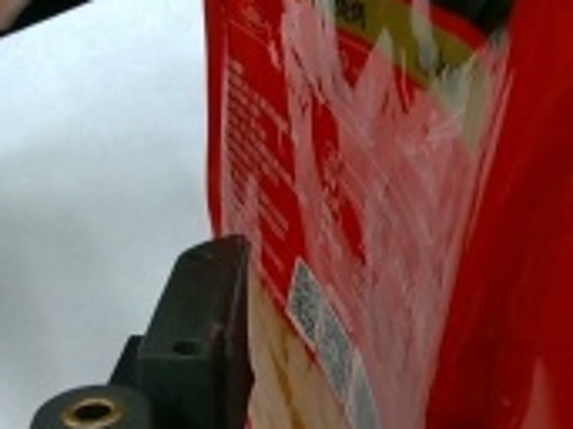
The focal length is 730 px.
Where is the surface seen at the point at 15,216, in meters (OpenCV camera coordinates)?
(-0.118, 0.001, 0.319)

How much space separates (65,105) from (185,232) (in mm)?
146

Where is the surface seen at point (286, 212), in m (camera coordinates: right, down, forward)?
(0.000, 0.000, 0.125)

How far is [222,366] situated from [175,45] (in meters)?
0.354

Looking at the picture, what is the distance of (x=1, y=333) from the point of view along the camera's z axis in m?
0.261

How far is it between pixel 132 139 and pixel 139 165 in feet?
0.079

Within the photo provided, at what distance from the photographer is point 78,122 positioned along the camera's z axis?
0.371m

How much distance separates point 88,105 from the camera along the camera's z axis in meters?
0.382

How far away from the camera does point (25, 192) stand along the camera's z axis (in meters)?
0.331

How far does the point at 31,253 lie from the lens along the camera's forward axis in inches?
11.60

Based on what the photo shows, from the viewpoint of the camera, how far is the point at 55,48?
1.482 feet

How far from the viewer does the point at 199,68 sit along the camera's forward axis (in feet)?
1.267

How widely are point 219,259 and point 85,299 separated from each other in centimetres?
17.4

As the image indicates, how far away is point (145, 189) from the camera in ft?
1.019

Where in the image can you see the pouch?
(450, 206)
